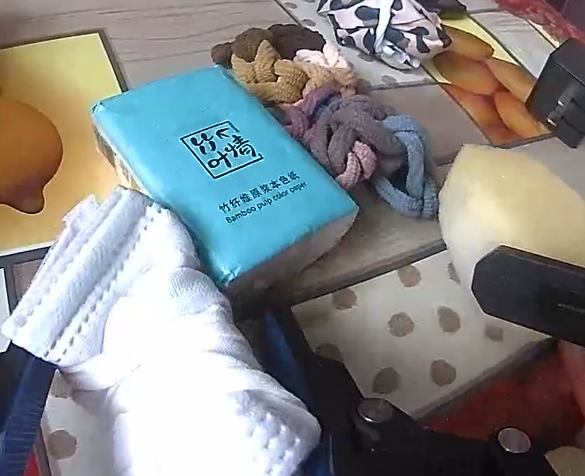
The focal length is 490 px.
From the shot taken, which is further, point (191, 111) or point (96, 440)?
point (191, 111)

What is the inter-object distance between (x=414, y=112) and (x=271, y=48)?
79mm

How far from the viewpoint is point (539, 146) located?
0.238 metres

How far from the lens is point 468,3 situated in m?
0.329

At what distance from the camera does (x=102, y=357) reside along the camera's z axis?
9.1 cm

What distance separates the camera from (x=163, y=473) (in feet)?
0.248

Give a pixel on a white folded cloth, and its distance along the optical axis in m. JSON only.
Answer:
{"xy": [164, 364], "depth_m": 0.087}

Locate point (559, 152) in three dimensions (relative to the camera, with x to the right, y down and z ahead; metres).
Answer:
(0.151, -0.042, 0.241)

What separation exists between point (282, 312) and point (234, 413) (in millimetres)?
41

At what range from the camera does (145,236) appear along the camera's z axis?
104mm

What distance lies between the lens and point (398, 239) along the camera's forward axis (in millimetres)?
170

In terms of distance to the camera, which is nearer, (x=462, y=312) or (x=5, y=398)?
(x=5, y=398)

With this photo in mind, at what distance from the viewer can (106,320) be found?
0.093m

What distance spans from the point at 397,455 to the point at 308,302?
0.075 meters

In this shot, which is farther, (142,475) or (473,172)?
(473,172)

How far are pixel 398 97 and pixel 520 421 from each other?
0.152m

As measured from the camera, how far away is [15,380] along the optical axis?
7.8cm

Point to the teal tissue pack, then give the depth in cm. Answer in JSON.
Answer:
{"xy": [228, 173], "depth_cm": 13.0}

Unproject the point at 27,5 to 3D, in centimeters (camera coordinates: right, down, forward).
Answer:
(-13.2, -12.3, 20.7)
